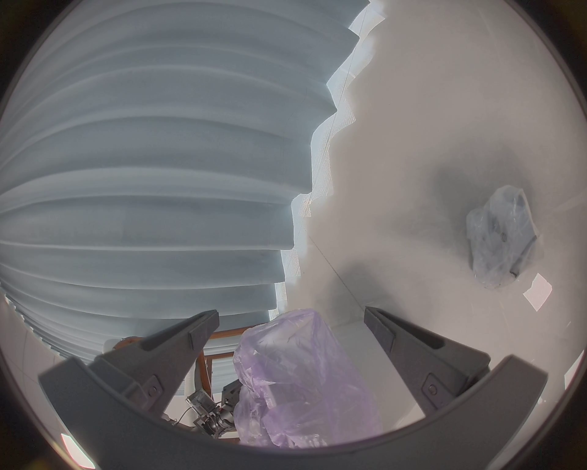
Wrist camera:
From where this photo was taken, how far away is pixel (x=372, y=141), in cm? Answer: about 26.0 cm
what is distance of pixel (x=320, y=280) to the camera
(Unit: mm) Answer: about 435 mm
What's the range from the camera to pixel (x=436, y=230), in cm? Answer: about 17.3 cm
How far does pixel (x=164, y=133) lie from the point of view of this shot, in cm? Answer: about 24.6 cm
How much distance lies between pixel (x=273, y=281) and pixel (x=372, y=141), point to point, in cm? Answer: about 53.4 cm
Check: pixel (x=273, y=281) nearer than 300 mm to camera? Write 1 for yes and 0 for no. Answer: 0
